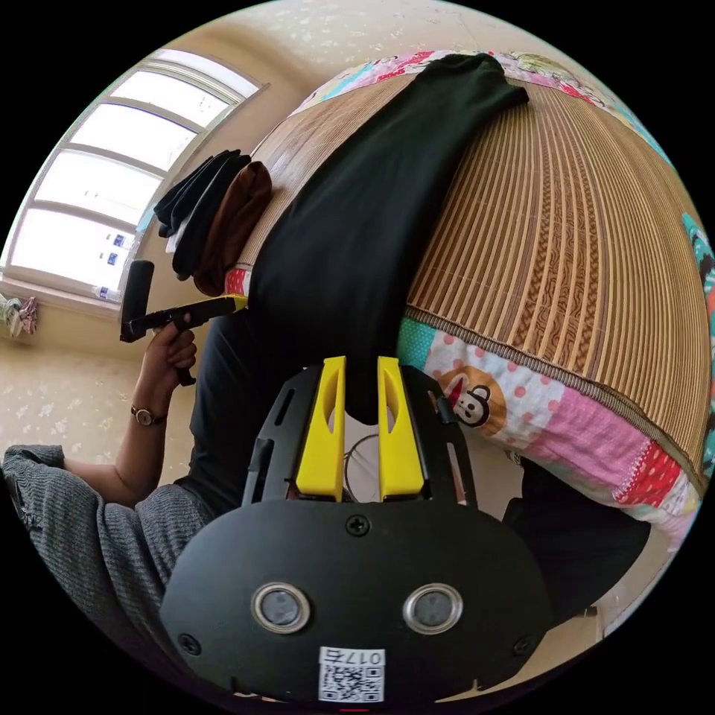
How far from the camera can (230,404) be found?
0.307 metres

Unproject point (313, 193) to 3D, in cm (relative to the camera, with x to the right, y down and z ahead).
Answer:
(-6.4, -24.9, 23.5)

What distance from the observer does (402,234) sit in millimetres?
161

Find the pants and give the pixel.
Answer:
(357,223)

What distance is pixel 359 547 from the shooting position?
0.132 ft

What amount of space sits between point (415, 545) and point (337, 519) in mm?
21

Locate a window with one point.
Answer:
[97,194]

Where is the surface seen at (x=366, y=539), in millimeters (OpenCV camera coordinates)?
(2, 42, 42)

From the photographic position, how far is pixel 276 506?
0.158 ft

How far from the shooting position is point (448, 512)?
46 mm

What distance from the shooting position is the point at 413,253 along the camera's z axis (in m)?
0.163

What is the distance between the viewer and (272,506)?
1.89 inches

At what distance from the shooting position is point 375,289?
0.174 m

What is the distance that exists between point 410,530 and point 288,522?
0.104ft

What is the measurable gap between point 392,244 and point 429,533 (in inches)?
7.70
